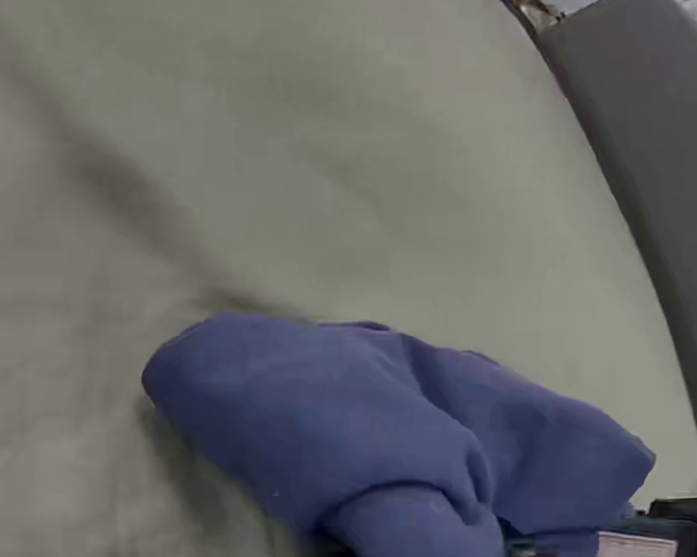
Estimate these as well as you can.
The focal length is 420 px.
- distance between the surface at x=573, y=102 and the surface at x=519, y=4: 384.3 centimeters.
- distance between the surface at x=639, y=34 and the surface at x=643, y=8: 12.9 centimeters.
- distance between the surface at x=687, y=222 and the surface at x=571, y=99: 53.9 centimeters.
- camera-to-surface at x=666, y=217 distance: 80.7 centimeters.
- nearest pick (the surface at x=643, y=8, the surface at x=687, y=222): The surface at x=687, y=222.
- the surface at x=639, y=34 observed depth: 95.0 centimeters.
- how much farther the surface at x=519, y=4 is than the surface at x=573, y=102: 270.6 centimeters.
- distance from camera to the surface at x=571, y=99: 109.2 centimeters.
